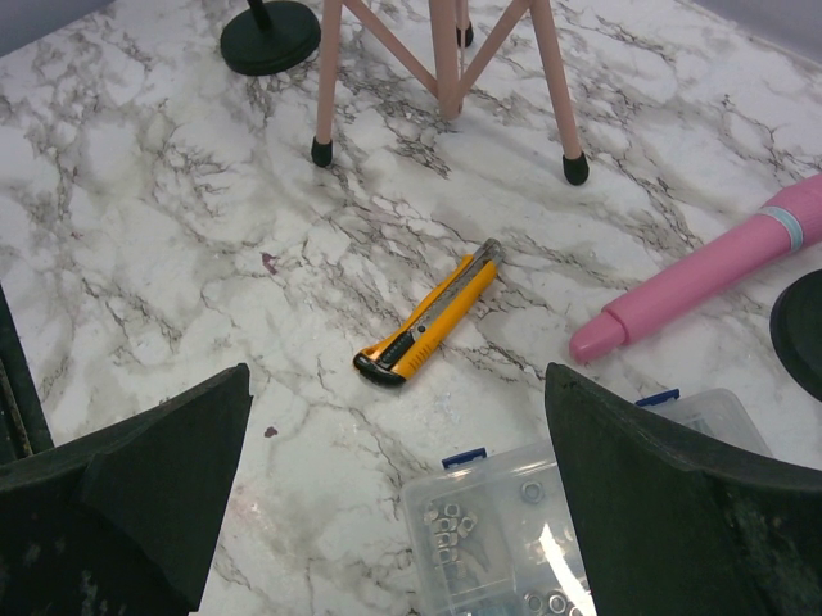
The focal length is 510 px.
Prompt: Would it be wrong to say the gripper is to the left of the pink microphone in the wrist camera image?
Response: no

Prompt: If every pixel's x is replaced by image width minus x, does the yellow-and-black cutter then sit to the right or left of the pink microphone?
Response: right

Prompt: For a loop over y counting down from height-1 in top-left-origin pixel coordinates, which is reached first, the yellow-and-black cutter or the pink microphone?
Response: the yellow-and-black cutter

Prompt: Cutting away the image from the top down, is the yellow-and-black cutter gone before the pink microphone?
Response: no

